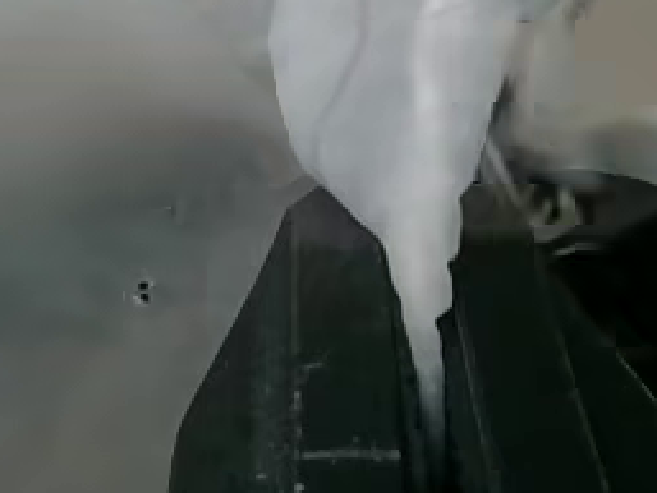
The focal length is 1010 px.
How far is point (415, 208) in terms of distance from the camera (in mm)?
73

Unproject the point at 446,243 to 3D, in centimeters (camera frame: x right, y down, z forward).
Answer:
(0.8, 0.0, 7.2)

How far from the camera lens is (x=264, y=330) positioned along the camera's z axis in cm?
6.9

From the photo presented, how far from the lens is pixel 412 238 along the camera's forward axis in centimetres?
7.3

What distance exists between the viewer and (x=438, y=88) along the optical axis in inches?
3.06

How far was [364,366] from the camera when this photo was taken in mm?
67

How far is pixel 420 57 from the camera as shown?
7.9cm

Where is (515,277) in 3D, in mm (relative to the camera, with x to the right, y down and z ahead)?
(13, 2, 71)

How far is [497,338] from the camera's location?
0.068 m

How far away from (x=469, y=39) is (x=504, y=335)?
0.082 feet

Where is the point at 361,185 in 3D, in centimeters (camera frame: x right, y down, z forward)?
(0.2, -0.5, 7.6)

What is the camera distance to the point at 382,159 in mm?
77

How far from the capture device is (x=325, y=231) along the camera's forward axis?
0.247 ft
